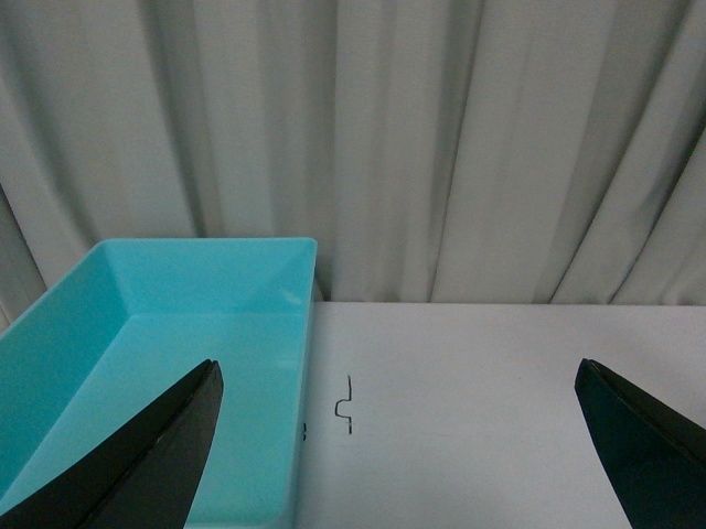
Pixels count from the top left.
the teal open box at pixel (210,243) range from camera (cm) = 48.3
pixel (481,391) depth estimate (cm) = 44.1
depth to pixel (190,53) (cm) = 40.7
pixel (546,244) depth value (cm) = 50.8
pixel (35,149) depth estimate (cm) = 44.1
